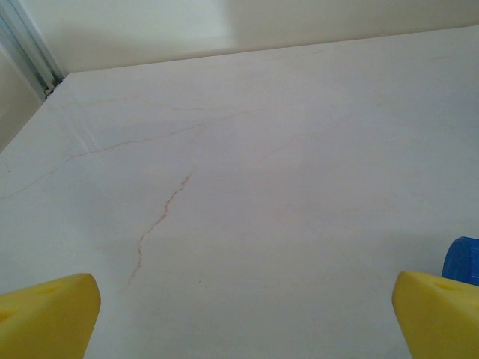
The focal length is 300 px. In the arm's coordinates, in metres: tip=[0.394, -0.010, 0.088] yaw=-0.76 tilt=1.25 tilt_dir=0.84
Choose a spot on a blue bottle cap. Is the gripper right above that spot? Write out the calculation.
Blue bottle cap: at (462, 260)
Spot straight below the gripper: (260, 354)
Error right in the image ≈ 0.093 m
Error up in the image ≈ 0.023 m
Image right, in the arm's axes = (cos(yaw), sin(yaw)) = (cos(-0.76), sin(-0.76)) = (0.725, -0.689)
Image up, in the arm's axes = (-sin(yaw), cos(yaw)) = (0.689, 0.725)
Move = error right × image right + error up × image up = 0.093 × (0.725, -0.689) + 0.023 × (0.689, 0.725) = (0.083, -0.047) m
Target = tip + move = (0.394, -0.010) + (0.083, -0.047) = (0.477, -0.057) m
Distance to move = √(0.083² + (-0.047)²) = 0.095 m
Lined up (within 0.02 m)? 0.095 ≥ 0.02, so no
